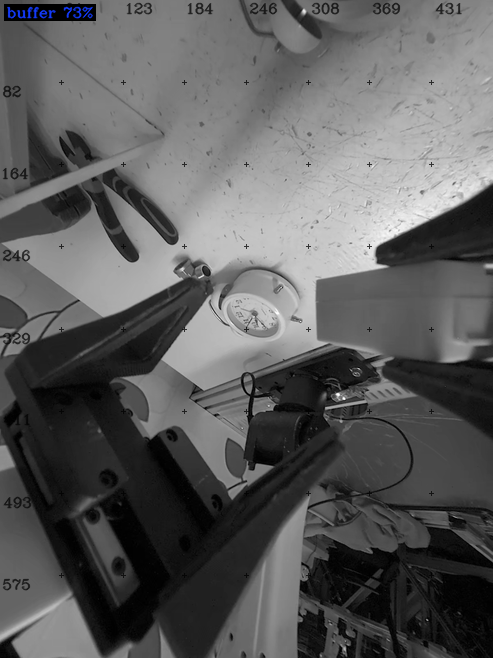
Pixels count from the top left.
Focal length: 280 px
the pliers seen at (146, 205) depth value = 30.4 cm
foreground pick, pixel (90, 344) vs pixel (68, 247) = pixel (90, 344)
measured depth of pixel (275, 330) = 34.4 cm
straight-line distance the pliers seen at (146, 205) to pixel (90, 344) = 22.9 cm
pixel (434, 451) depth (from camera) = 46.9 cm
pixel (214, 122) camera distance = 23.6 cm
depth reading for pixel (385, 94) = 19.0 cm
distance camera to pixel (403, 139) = 20.5 cm
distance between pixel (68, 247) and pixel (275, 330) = 32.3 cm
